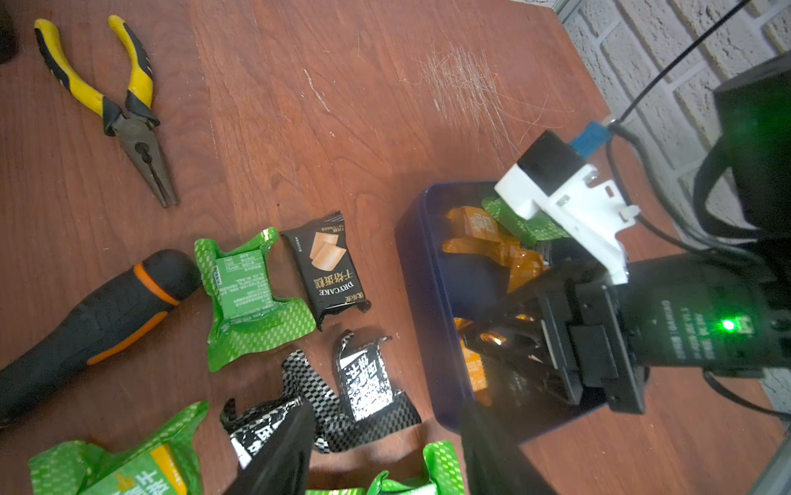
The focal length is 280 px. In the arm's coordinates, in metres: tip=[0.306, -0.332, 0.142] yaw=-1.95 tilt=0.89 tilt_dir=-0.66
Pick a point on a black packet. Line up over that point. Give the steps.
Black packet: pixel (333, 286)
Where the gripper would land: (338, 389)
Error right in the image ~ -0.009 m
Error up in the image ~ 0.069 m
Image right, in the arm's axes = (cos(yaw), sin(yaw)) = (cos(-1.95), sin(-1.95)) = (-0.370, -0.929)
Image up, in the arm's axes = (-sin(yaw), cos(yaw)) = (0.929, -0.370)
Move = error right * image right + error up * image up = -0.009 * (-0.370, -0.929) + 0.069 * (0.929, -0.370) = (0.067, -0.017) m
Goal = tip + move = (0.306, -0.332) + (0.067, -0.017) = (0.373, -0.349) m
Distance to move = sqrt(0.067**2 + (-0.017)**2) = 0.069 m
Lined up before moving (within 0.02 m)? 0.069 >= 0.02, so no
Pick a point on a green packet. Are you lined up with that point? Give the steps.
Green packet: pixel (259, 322)
Where the gripper would land: (338, 389)
Error right in the image ~ -0.057 m
Error up in the image ~ 0.041 m
Image right, in the arm's axes = (cos(yaw), sin(yaw)) = (cos(-1.95), sin(-1.95)) = (-0.370, -0.929)
Image up, in the arm's axes = (-sin(yaw), cos(yaw)) = (0.929, -0.370)
Move = error right * image right + error up * image up = -0.057 * (-0.370, -0.929) + 0.041 * (0.929, -0.370) = (0.059, 0.038) m
Goal = tip + move = (0.306, -0.332) + (0.059, 0.038) = (0.365, -0.294) m
Distance to move = sqrt(0.059**2 + 0.038**2) = 0.070 m
Lined up (within 0.02 m)? 0.070 >= 0.02, so no
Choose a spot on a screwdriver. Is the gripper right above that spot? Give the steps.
Screwdriver: pixel (125, 308)
Where the gripper would land: (338, 389)
Error right in the image ~ -0.127 m
Error up in the image ~ 0.043 m
Image right, in the arm's axes = (cos(yaw), sin(yaw)) = (cos(-1.95), sin(-1.95)) = (-0.370, -0.929)
Image up, in the arm's axes = (-sin(yaw), cos(yaw)) = (0.929, -0.370)
Move = error right * image right + error up * image up = -0.127 * (-0.370, -0.929) + 0.043 * (0.929, -0.370) = (0.087, 0.102) m
Goal = tip + move = (0.306, -0.332) + (0.087, 0.102) = (0.393, -0.230) m
Distance to move = sqrt(0.087**2 + 0.102**2) = 0.134 m
Lined up (within 0.02 m)? 0.134 >= 0.02, so no
